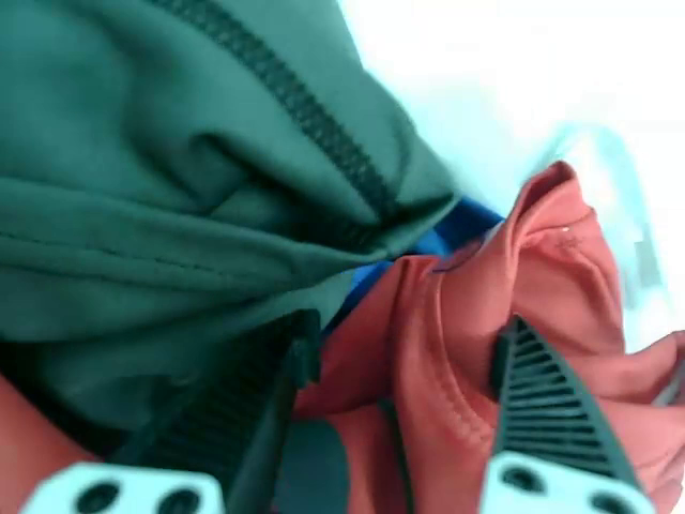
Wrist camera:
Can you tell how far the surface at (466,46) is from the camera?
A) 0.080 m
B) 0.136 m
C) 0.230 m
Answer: B
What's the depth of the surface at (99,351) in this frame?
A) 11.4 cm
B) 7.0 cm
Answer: A
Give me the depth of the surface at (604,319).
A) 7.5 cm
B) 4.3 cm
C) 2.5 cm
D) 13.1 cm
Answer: D
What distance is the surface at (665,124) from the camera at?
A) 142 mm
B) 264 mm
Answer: A
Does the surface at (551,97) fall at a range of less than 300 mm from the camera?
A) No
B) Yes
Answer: B
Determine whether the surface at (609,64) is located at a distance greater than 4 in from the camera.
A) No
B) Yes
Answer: B
